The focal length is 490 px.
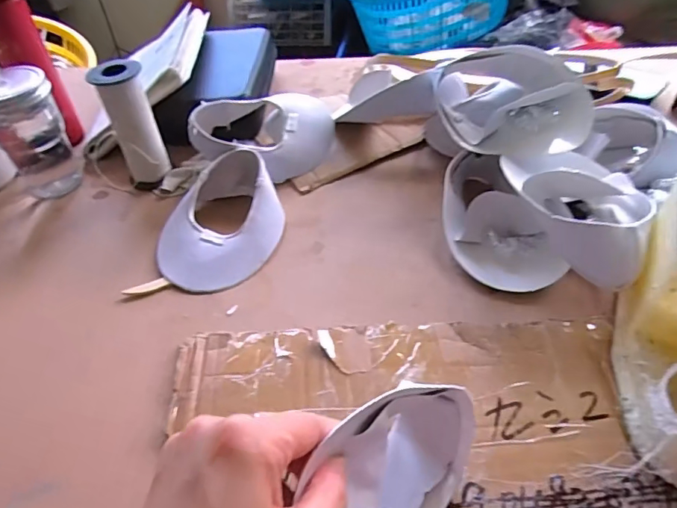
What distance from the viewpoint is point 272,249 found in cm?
50.5

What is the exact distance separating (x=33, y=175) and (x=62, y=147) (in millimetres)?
74

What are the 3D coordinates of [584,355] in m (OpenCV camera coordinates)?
(0.197, 0.082, 0.408)

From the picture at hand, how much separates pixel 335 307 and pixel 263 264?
91 millimetres

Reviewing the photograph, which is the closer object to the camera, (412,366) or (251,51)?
(412,366)

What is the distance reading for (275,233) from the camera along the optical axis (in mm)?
515

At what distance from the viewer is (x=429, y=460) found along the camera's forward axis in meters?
0.338

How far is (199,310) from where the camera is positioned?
0.465 metres

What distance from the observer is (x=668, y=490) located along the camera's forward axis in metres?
0.336

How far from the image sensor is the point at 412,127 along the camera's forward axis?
644mm

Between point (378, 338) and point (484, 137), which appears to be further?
point (484, 137)

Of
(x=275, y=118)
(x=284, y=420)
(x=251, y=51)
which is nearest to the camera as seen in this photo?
(x=284, y=420)

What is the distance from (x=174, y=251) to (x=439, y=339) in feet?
0.912

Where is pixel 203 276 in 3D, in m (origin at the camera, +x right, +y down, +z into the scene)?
(-0.136, 0.022, 0.482)

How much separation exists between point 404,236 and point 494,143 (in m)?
0.134

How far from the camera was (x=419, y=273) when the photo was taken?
1.605 ft

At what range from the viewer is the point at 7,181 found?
1.912 feet

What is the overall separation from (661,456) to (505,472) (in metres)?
0.100

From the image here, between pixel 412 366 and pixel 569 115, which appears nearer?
pixel 412 366

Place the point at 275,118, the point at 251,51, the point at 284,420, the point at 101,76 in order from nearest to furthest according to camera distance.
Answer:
the point at 284,420, the point at 101,76, the point at 275,118, the point at 251,51

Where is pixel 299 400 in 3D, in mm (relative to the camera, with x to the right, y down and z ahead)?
(-31, 115, 384)

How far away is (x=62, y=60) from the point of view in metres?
1.371

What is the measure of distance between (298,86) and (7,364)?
0.547 meters
